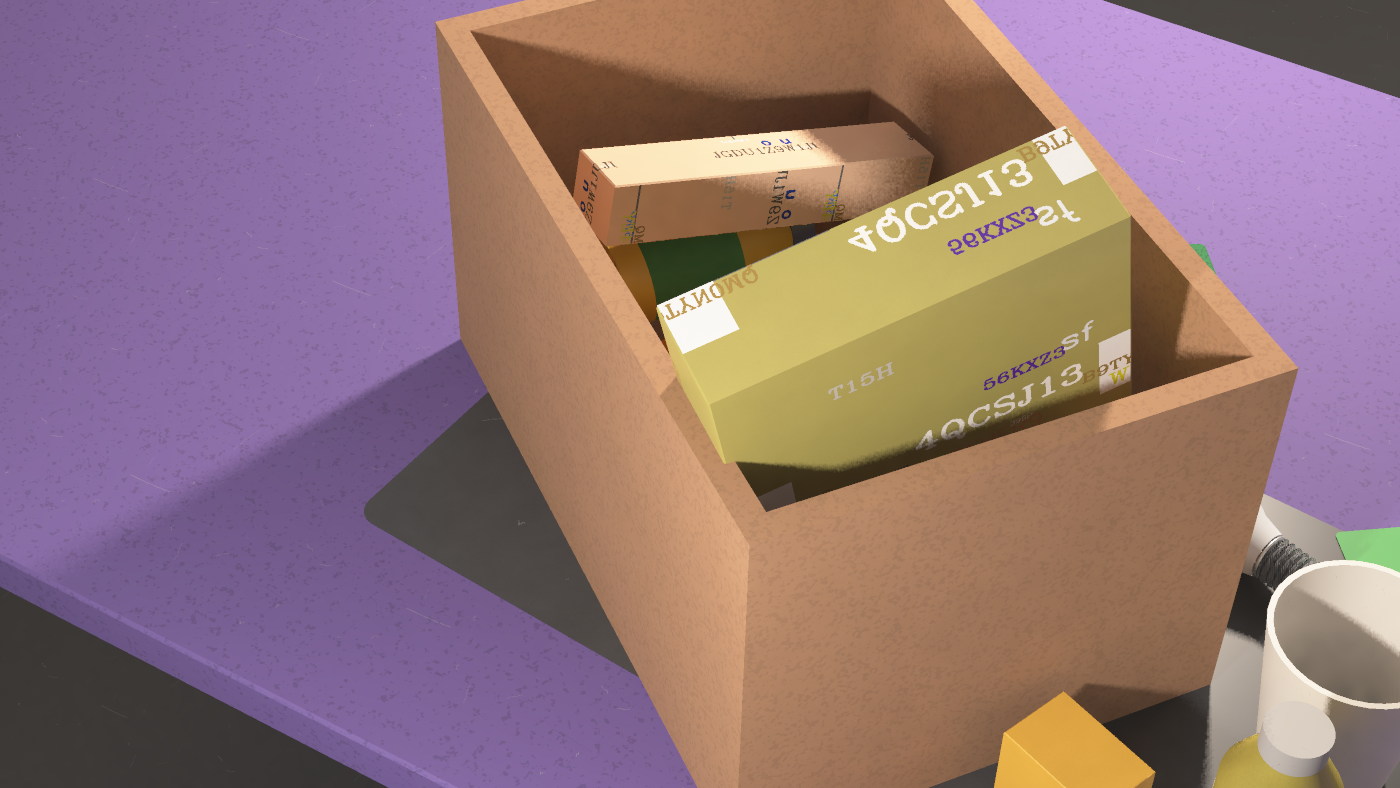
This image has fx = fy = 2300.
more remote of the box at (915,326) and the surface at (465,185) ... The surface at (465,185)
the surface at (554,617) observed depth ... 1.17 metres
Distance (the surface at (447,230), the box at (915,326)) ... 0.52 metres
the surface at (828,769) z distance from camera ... 1.05 metres
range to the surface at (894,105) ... 1.27 metres
